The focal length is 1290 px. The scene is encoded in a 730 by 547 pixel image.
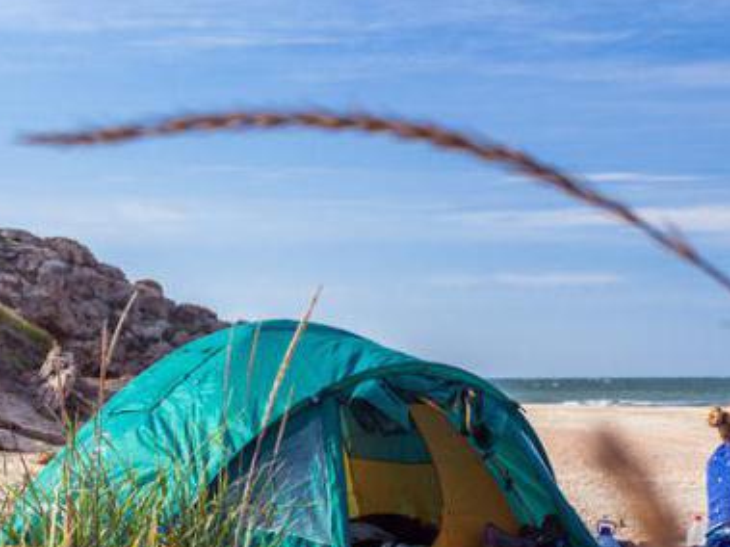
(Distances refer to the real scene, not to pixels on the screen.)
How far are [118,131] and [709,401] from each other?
2000 inches

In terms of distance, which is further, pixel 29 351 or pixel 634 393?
pixel 634 393

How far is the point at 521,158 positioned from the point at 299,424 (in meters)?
6.42

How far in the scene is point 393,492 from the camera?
8962 millimetres

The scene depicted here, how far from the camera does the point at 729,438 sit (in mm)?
7112

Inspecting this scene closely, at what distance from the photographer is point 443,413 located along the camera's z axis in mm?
8691

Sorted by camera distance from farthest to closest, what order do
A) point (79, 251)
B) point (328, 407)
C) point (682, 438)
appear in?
point (79, 251), point (682, 438), point (328, 407)

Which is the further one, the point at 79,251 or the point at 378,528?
the point at 79,251

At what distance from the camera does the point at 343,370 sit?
23.4 feet

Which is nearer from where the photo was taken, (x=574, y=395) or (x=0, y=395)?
(x=0, y=395)

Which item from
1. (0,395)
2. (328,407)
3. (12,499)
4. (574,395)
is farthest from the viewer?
(574,395)

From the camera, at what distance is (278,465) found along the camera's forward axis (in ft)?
22.6

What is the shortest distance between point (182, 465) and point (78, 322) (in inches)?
803

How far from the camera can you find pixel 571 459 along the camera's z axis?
16.6 m

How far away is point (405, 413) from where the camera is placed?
29.3 ft

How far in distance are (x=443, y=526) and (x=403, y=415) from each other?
0.96 m

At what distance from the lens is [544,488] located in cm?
802

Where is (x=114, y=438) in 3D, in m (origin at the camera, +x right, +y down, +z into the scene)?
(-1.42, 0.94, 7.39)

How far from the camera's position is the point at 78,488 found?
5469 millimetres

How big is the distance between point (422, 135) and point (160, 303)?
29.4m

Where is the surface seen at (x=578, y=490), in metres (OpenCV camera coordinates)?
(2.26, 2.29, 13.48)

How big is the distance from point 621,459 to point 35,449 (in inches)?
607

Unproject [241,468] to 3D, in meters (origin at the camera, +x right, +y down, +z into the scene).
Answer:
(-0.65, 1.02, 6.77)
